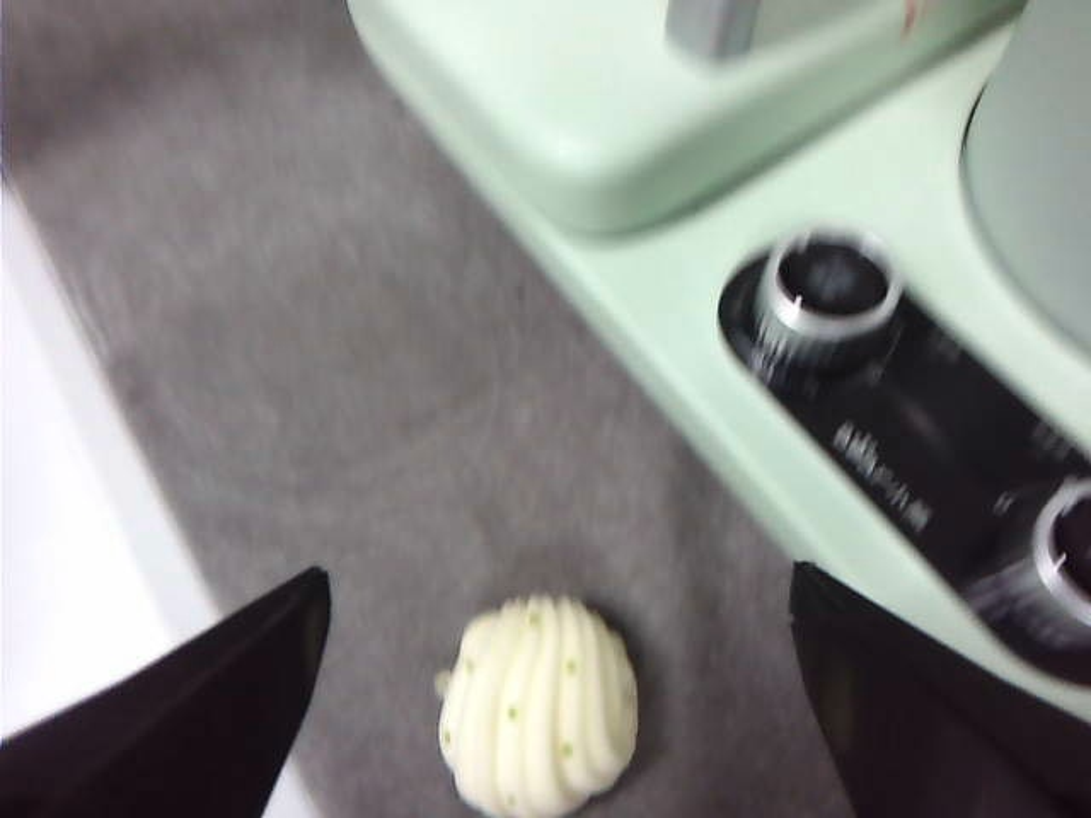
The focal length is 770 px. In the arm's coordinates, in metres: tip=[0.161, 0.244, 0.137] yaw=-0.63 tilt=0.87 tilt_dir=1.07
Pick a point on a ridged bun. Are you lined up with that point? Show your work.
Ridged bun: at (537, 699)
Spot straight below the gripper: (606, 679)
Gap right in the image ≈ -0.017 m
Gap up in the image ≈ -0.005 m
Image right, in the arm's axes = (cos(yaw), sin(yaw)) = (cos(-0.63), sin(-0.63)) = (0.808, -0.589)
Image up, in the arm's axes = (-sin(yaw), cos(yaw)) = (0.589, 0.808)
Move = gap right * image right + gap up * image up = -0.017 * (0.808, -0.589) + (-0.005) * (0.589, 0.808) = (-0.017, 0.006) m
Goal = tip + move = (0.161, 0.244) + (-0.017, 0.006) = (0.144, 0.250) m
Length of the move = sqrt((-0.017)^2 + 0.006^2) = 0.018 m
Lined up (within 0.02 m)? 0.018 < 0.02, so yes
